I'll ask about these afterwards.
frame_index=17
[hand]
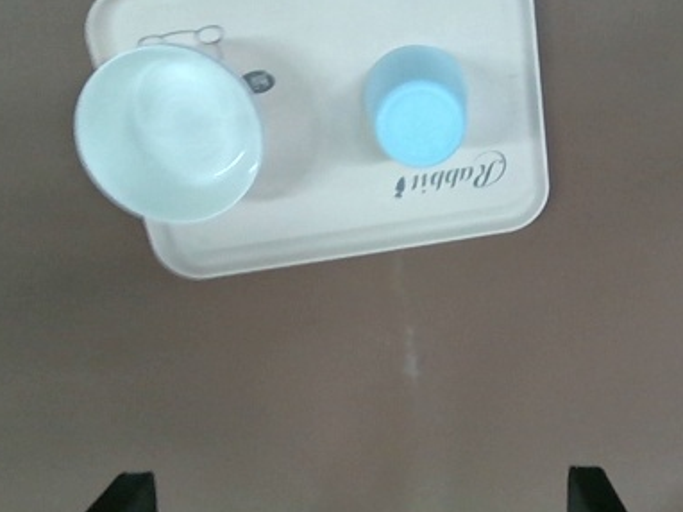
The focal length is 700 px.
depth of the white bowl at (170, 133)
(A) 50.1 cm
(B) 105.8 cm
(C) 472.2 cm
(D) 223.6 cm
A
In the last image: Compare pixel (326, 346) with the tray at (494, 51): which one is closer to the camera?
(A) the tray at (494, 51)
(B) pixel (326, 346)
A
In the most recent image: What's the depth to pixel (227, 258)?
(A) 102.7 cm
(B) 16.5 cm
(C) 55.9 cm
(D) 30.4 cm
C
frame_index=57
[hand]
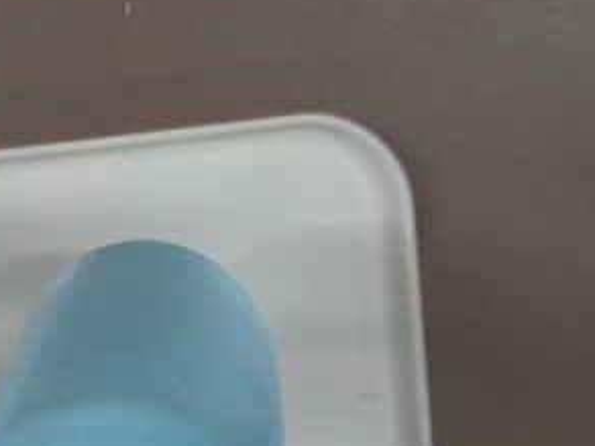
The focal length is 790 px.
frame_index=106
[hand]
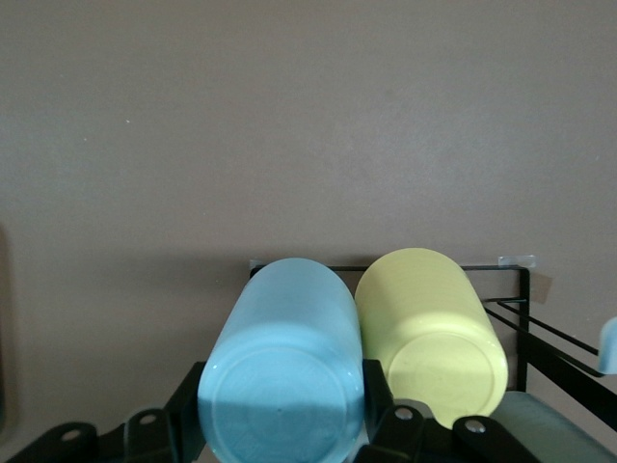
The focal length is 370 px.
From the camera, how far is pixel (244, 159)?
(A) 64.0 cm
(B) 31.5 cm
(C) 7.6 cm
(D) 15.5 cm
B
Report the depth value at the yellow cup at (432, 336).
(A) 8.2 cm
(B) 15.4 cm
B
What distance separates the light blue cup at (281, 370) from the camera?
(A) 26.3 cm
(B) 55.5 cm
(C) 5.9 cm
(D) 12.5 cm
D
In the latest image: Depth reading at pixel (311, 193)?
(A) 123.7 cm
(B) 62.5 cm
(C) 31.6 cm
C
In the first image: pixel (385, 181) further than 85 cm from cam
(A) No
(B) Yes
A
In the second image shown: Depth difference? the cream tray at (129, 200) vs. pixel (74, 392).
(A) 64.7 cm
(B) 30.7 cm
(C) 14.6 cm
C
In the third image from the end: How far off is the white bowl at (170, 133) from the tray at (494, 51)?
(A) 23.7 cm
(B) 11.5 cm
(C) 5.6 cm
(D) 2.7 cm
A
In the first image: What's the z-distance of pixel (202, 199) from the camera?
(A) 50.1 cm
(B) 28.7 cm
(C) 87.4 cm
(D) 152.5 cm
A
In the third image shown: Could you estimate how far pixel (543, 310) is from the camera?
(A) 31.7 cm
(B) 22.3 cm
A
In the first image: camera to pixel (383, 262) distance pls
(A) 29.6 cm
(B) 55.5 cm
B
